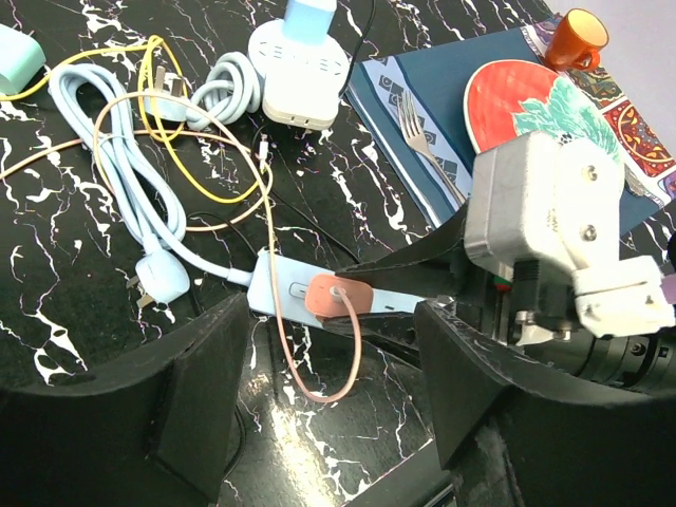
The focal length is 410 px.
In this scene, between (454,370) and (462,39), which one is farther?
(462,39)

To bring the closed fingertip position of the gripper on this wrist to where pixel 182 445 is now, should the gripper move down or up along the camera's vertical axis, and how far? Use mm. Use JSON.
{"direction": "down", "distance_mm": 19}

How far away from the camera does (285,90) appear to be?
349mm

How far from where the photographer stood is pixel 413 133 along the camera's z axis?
0.436m

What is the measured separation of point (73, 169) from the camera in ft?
1.052

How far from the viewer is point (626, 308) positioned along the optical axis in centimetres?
10.3

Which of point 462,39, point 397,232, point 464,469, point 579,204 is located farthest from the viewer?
point 462,39

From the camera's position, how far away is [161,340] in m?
0.101

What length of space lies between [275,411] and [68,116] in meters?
0.273

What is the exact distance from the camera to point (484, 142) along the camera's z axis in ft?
1.448

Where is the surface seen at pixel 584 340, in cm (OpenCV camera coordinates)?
(11.0, 3.7, 18.3)

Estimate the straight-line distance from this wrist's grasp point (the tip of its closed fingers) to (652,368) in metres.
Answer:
0.145

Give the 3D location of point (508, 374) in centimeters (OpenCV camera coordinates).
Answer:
(3.4, 2.4, 8.3)

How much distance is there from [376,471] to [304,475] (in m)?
0.055

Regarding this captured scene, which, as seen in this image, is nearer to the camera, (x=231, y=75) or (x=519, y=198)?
(x=519, y=198)

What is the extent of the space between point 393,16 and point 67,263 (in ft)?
1.477

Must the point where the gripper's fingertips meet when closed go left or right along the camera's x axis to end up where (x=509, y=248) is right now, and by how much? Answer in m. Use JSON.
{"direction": "right", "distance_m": 0.052}

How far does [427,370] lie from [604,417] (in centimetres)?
8.7

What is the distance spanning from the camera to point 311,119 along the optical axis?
1.162 feet

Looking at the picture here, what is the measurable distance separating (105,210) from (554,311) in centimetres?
31.9

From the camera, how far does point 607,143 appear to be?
19.62 inches

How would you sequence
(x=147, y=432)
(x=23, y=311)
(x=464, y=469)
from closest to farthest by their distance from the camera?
(x=147, y=432) → (x=464, y=469) → (x=23, y=311)

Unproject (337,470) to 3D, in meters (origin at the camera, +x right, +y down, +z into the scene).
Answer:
(-0.002, 0.157, 0.302)

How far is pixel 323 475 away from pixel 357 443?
3.4 cm

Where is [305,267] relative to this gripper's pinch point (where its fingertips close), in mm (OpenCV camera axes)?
(-24, -11, 167)

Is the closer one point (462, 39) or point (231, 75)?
point (231, 75)

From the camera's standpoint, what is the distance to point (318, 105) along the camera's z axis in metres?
0.355
